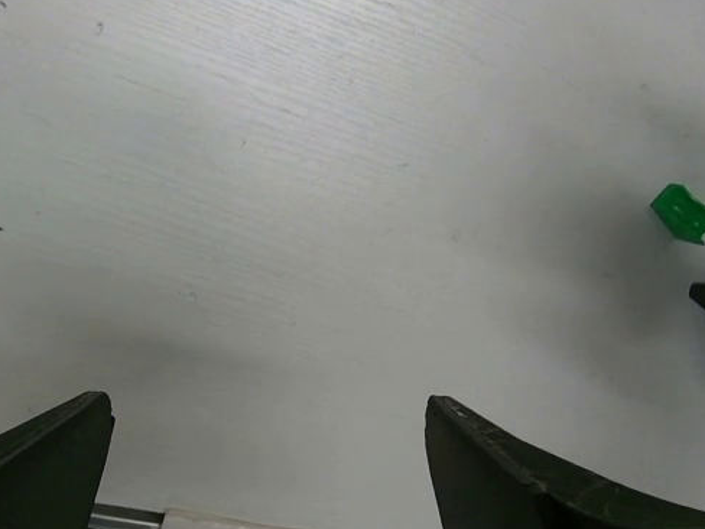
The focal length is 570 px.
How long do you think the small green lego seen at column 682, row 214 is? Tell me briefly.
Looks like 0.033 metres.
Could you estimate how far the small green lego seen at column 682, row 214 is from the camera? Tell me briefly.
The depth is 0.313 metres.
